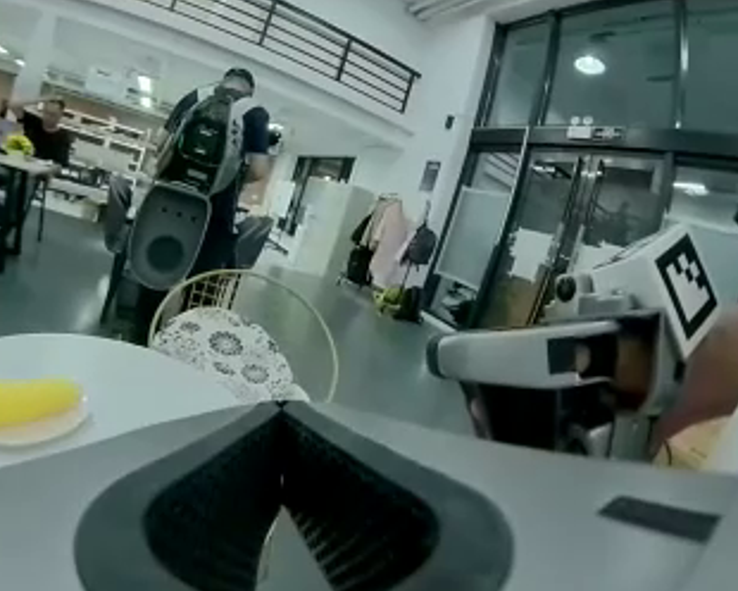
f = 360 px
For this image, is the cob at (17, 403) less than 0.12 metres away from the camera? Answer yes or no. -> no
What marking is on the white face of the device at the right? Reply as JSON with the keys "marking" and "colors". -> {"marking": "square fiducial-style tag with a blocky pattern", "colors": ["black", "white"]}
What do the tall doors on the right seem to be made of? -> They seem to be made of glass with dark frames, probably metal.
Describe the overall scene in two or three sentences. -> This is a large indoor space with a high ceiling, a railing above and tall glass doors on the right. A person wearing a backpack stands with their back to the camera, and another person sits at a table on the far left. In the foreground are dark gripper jaws and a round white table with a yellow item on a plate.
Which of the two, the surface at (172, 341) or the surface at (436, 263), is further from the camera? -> the surface at (436, 263)
